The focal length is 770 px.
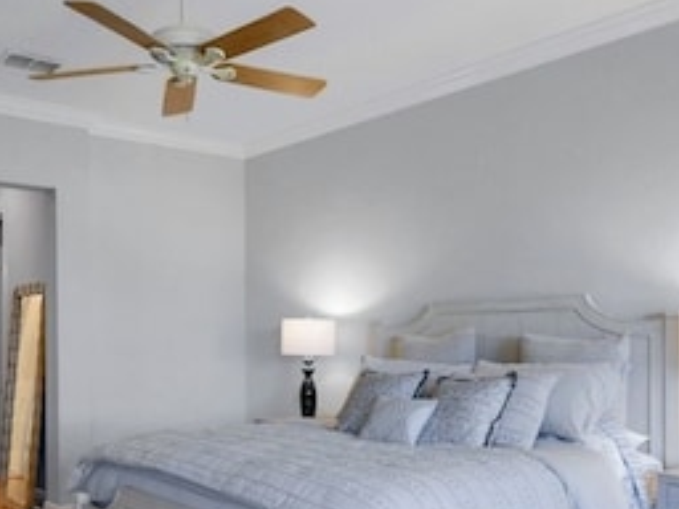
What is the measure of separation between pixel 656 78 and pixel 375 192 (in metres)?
1.91

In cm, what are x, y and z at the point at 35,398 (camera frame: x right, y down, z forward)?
(-230, 110, 555)

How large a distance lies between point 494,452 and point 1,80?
139 inches

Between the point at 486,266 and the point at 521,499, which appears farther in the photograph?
the point at 486,266

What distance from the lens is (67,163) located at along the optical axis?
520 centimetres

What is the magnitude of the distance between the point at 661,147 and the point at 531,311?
1.00 meters

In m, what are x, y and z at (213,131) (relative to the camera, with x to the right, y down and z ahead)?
(-0.96, -0.89, 5.85)

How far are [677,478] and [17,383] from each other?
15.9 ft

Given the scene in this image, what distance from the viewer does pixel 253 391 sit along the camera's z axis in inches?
240

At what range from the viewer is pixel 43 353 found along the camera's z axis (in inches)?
217

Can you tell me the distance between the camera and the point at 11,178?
4.93m

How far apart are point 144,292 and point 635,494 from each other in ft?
12.1

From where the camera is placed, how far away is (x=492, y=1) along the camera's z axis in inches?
147

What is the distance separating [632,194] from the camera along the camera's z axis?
3.88m

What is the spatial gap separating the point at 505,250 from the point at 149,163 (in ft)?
9.20

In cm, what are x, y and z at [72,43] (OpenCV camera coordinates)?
(-138, -106, 401)

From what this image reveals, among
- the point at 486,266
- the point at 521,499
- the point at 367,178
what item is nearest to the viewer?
the point at 521,499

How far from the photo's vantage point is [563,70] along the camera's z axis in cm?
423

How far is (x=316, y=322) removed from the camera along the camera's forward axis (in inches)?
202

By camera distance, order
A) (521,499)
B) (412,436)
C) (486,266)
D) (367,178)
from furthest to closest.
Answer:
(367,178) > (486,266) > (412,436) > (521,499)

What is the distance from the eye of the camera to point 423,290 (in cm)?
484

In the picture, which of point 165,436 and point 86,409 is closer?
point 165,436

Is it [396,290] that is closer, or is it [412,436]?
[412,436]
